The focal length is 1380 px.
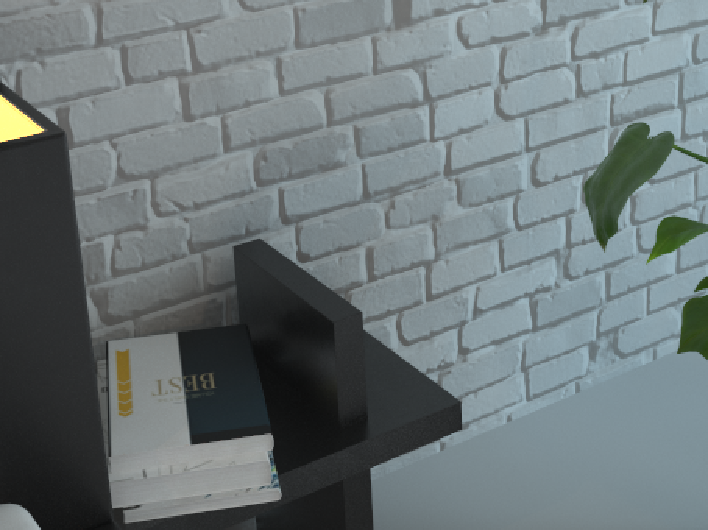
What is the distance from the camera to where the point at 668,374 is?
7.62 ft

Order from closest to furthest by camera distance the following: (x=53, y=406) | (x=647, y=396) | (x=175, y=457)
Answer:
(x=53, y=406)
(x=175, y=457)
(x=647, y=396)

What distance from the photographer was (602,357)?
2292 millimetres

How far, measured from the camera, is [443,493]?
2.07 m

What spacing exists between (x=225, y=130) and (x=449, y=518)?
0.66 meters

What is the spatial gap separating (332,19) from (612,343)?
0.82m

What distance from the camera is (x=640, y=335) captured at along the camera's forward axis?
2.32 meters

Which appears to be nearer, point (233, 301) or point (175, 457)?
point (175, 457)

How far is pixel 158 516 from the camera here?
5.04 feet

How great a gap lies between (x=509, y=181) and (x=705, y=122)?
1.33 ft

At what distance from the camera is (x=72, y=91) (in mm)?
1610

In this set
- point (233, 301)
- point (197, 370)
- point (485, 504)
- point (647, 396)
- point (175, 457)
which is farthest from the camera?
point (647, 396)

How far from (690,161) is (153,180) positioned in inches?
37.7

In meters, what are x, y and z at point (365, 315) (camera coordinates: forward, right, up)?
(1.98, 0.02, -0.07)

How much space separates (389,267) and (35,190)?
761 mm

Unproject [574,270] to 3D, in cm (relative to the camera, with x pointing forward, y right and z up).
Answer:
(218, 35, -1)

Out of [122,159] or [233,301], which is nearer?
[122,159]

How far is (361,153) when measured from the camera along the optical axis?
1.87m

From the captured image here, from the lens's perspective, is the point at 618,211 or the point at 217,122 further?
the point at 217,122

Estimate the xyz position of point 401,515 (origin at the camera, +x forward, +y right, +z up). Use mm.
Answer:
(2028, 68, -351)

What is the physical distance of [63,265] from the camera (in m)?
1.35

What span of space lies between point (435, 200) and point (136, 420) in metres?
0.60

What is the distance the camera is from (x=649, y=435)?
85.5 inches
